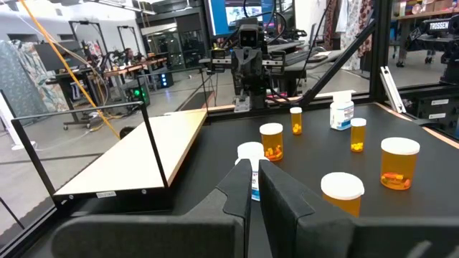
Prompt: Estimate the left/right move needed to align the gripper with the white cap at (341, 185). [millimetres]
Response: right by 115 millimetres

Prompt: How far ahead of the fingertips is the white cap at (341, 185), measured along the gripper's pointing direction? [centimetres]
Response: 13.0 centimetres

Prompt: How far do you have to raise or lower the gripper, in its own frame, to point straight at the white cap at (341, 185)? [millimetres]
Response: down by 92 millimetres

